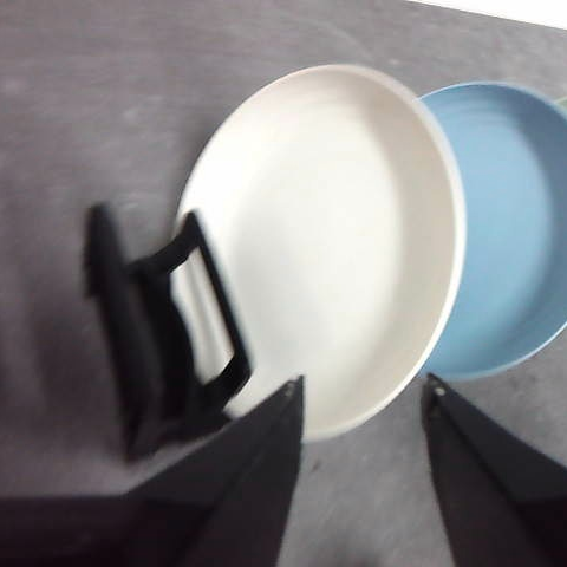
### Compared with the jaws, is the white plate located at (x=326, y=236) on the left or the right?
Left.

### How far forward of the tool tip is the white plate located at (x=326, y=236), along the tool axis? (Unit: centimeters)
19.5 centimeters.

